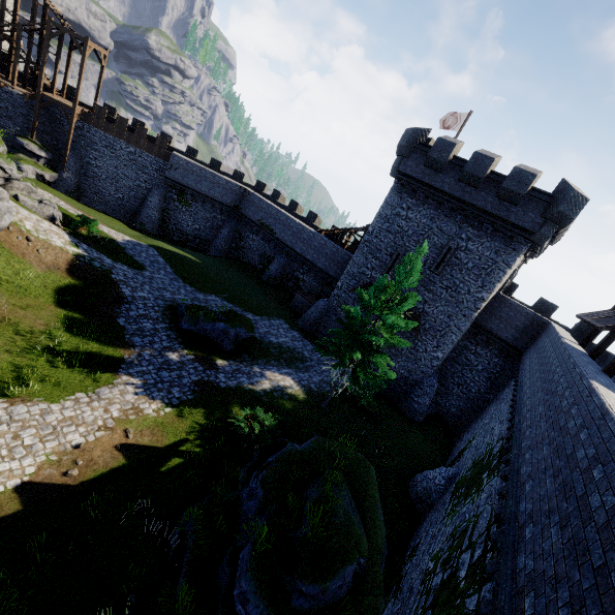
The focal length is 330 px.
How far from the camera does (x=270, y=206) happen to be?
34672 mm

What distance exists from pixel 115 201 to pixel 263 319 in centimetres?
2379

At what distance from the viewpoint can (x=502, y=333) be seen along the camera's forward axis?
76.0 ft

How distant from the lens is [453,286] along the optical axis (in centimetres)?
2250

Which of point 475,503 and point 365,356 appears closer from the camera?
point 475,503

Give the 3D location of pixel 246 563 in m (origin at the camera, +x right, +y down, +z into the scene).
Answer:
(-1.55, 6.50, 8.27)

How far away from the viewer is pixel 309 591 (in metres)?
8.04

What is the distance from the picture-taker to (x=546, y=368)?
12.9m

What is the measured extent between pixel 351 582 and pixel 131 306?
16.9m

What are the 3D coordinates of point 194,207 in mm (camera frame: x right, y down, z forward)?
(-12688, -11272, 37206)

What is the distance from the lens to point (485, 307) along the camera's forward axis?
23.7m

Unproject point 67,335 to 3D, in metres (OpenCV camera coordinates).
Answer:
(-11.12, 1.29, 15.18)

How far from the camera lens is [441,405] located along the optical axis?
26080mm

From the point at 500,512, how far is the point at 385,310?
1000cm

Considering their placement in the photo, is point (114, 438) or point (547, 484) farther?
point (114, 438)

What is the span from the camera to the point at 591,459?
17.4ft

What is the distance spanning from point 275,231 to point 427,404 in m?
21.9

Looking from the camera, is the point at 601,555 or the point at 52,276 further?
the point at 52,276

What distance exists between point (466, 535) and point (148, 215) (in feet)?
124

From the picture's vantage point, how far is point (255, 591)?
7755 mm

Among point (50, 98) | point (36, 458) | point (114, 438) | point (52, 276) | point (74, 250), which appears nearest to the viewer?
point (36, 458)

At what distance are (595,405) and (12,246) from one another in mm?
22488

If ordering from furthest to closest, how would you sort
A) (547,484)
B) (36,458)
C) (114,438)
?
(114,438)
(36,458)
(547,484)
